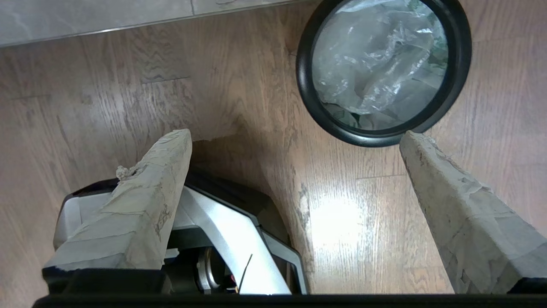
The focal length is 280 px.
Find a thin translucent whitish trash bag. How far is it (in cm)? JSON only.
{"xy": [380, 49], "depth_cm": 33.9}
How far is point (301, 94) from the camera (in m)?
0.35
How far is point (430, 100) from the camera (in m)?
0.36
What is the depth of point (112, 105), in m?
0.72
